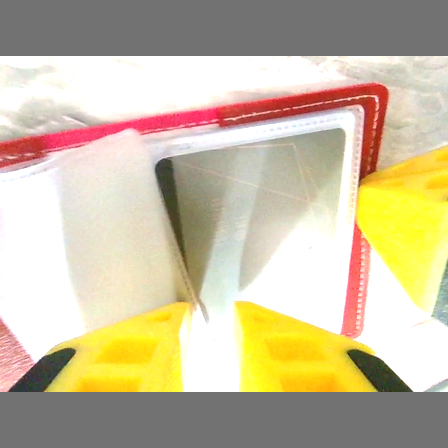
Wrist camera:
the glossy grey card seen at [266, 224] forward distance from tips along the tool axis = 1.0 centimetres
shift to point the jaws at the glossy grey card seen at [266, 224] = right 1.6 centimetres / up 2.7 centimetres
